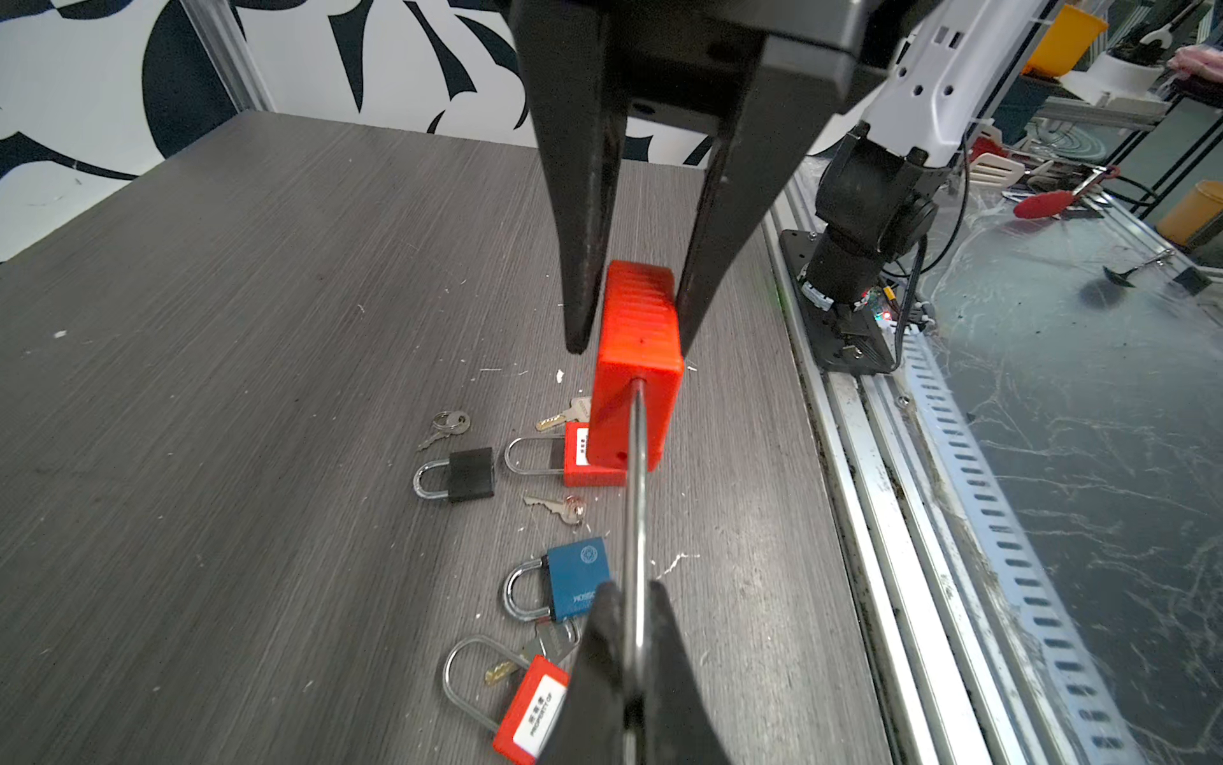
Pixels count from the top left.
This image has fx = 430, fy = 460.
Give the true size of the black padlock near (469, 476) along its longest axis. Roughly is fine.
56 mm
Determine the physical width of the black padlock near (469, 476). Roughly is fine.
31 mm
Which is closer to the camera if you compare the red padlock near (520, 737) and the blue padlock near (575, 569)?
The red padlock
